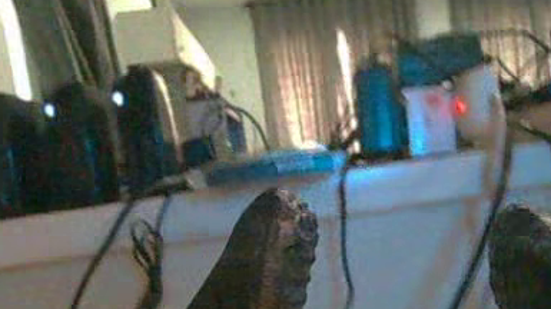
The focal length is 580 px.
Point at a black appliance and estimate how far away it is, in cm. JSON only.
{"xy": [148, 115], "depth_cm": 51.0}
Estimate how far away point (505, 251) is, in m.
0.091
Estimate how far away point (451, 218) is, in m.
0.484
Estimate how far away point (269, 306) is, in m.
0.074
